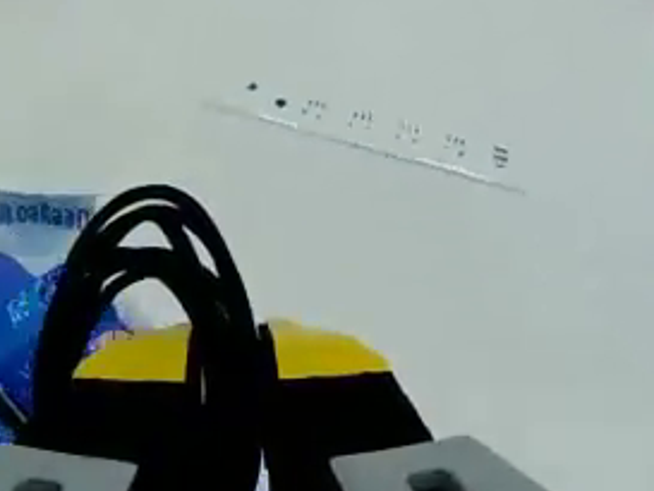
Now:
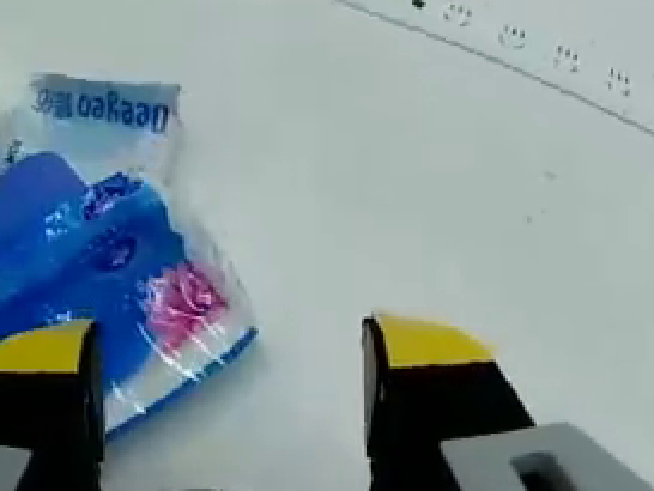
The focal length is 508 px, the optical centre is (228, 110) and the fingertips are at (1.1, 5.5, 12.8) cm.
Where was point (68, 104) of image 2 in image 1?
[8, 213]
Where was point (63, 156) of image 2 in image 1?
[11, 255]
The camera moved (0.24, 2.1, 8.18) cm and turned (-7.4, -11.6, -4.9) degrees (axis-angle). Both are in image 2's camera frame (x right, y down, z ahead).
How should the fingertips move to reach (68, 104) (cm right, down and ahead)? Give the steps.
Match in image 1: (8, 213)
Lens distortion: too large to triangulate
Depth ≈ 28.0 cm
Right of the camera ≈ -9.2 cm
Down from the camera ≈ -0.4 cm
Offset = (right, down, depth) - fingertips = (-9.2, -0.4, 28.0) - (1.1, 5.5, 12.8) = (-10.3, -5.9, 15.2) cm
Between the fingers? no
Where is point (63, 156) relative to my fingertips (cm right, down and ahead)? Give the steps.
Match in image 1: (11, 255)
Lens distortion: too large to triangulate
Depth ≈ 25.7 cm
Right of the camera ≈ -8.7 cm
Down from the camera ≈ 2.4 cm
Offset = (right, down, depth) - fingertips = (-8.7, 2.4, 25.7) - (1.1, 5.5, 12.8) = (-9.8, -3.1, 12.9) cm
Between the fingers? no
